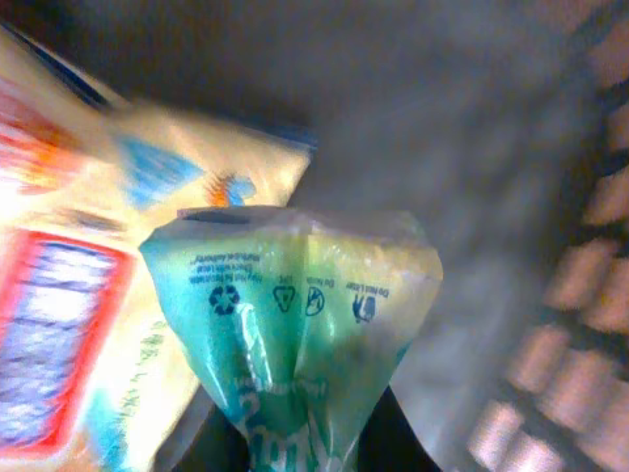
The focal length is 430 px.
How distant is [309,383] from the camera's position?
0.07 m

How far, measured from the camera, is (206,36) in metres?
0.17

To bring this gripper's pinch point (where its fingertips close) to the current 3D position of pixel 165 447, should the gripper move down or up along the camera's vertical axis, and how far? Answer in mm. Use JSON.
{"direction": "down", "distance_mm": 64}

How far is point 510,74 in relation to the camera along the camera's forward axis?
16.3 centimetres

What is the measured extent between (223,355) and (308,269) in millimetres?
19

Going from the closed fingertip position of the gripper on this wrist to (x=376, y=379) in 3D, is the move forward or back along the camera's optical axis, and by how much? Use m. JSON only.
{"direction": "back", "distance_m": 0.028}

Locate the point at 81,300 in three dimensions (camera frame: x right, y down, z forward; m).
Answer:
(-0.087, 0.024, 0.157)

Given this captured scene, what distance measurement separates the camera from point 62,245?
149 mm

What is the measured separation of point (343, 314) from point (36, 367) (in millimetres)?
142

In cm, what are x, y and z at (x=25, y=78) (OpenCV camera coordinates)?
(-9.4, -5.1, 13.6)

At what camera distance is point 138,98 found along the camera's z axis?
16.9 centimetres

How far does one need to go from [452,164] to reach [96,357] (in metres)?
0.16

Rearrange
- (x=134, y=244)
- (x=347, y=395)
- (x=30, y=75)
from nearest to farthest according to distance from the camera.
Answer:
1. (x=347, y=395)
2. (x=30, y=75)
3. (x=134, y=244)

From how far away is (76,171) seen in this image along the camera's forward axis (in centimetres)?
14.5

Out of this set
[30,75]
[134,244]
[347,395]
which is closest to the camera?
[347,395]

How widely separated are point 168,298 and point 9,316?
0.366 feet

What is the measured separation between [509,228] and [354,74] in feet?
0.29

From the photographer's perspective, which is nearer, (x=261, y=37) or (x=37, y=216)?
(x=37, y=216)

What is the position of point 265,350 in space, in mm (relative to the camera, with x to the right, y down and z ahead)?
(-8, 18, 65)

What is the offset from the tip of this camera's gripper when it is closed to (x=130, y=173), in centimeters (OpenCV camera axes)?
(-6.4, -5.6, 5.7)

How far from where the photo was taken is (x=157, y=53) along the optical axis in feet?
0.55

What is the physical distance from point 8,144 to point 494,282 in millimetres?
184

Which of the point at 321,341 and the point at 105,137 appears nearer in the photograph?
the point at 321,341

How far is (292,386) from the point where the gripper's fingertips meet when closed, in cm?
3.2

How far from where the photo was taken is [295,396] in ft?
0.21

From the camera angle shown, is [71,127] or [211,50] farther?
[211,50]

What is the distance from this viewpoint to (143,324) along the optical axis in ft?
0.56
